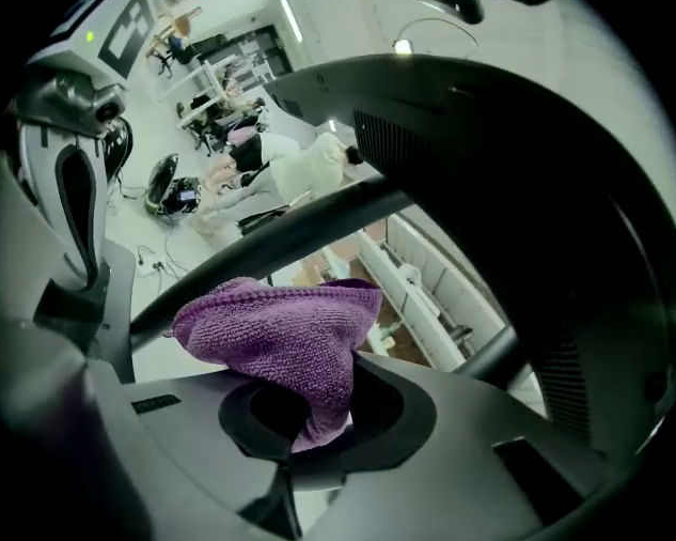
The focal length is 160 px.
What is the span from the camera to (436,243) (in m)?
2.215

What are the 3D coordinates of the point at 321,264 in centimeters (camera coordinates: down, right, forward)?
(-9.0, -24.6, 245.1)

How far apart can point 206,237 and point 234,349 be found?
71.94 inches

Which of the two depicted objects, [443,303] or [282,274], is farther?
[282,274]

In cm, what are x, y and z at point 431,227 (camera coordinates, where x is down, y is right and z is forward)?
(-69.9, 152.6, 236.9)

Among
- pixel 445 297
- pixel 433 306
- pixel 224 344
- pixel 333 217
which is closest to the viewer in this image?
pixel 224 344

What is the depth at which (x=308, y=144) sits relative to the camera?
14.838 feet

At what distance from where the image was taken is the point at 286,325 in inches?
2.80

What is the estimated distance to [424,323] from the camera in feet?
3.780

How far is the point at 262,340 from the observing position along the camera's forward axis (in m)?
0.067

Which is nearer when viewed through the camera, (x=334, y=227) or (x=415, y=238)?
(x=334, y=227)

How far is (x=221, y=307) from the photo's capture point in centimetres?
6.9

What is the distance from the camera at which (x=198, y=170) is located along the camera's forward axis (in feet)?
4.934

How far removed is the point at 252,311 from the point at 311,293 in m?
0.032

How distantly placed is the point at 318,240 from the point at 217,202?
5.156ft

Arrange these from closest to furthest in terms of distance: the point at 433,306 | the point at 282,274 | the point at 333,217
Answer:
the point at 333,217 → the point at 433,306 → the point at 282,274

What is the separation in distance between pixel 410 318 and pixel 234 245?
164.9 cm

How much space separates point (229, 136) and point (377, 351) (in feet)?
10.615

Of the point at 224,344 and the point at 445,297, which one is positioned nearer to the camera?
the point at 224,344

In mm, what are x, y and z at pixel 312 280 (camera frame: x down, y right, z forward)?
(83, -208, 1295)

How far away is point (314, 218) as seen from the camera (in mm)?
152

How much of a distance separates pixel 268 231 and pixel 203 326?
11.2cm

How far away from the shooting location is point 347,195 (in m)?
0.155
